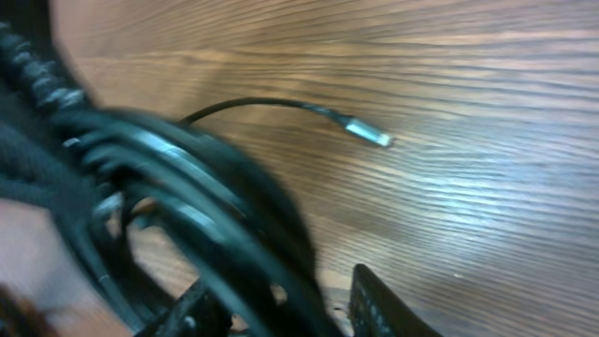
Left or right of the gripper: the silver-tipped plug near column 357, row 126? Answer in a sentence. To center on the silver-tipped plug near column 357, row 126, the arm must translate right.
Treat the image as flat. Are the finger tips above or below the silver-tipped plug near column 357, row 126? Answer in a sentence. The finger tips appear below the silver-tipped plug near column 357, row 126 in the image.
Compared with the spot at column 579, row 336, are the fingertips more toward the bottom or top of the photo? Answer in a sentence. The fingertips are nearer the top of the photo than the spot at column 579, row 336.
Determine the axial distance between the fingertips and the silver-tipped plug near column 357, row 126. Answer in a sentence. The forward distance from the fingertips along the gripper's pointing direction to the silver-tipped plug near column 357, row 126 is 13.2 cm.
